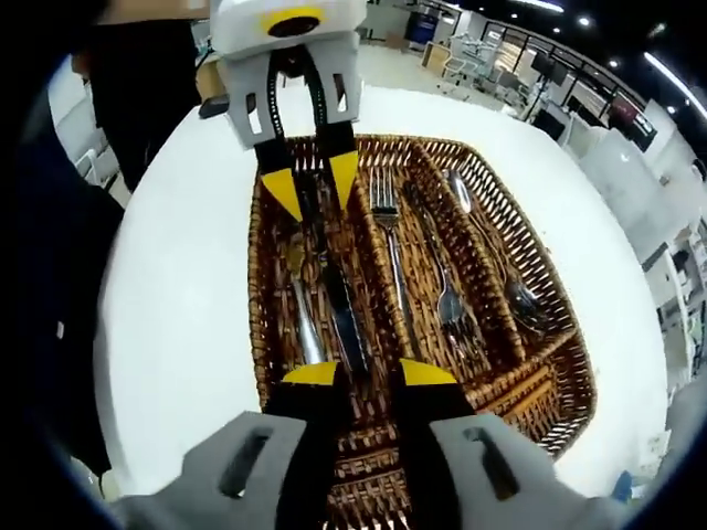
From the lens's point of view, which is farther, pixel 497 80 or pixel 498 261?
pixel 497 80

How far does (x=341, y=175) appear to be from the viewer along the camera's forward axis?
150 mm

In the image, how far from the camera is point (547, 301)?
17.8 cm

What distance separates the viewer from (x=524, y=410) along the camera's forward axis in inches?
5.59

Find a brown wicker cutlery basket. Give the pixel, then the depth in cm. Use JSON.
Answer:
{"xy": [257, 320], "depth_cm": 12.0}

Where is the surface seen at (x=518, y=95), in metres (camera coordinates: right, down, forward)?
(2.931, -3.120, 2.947)

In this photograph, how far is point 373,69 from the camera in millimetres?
2999

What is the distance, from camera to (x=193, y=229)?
20.3 cm

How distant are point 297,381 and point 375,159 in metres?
0.242

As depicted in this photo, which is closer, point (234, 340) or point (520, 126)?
point (234, 340)

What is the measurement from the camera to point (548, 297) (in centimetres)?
17.7

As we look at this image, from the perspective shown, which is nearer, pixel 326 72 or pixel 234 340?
pixel 326 72

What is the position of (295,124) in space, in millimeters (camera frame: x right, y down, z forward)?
(-116, -219, 326)

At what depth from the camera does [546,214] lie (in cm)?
30.0

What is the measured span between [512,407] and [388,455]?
4.40 inches

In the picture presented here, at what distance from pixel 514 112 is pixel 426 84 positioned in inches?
69.84

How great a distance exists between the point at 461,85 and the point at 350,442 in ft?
14.922

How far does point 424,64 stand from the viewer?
3461 millimetres
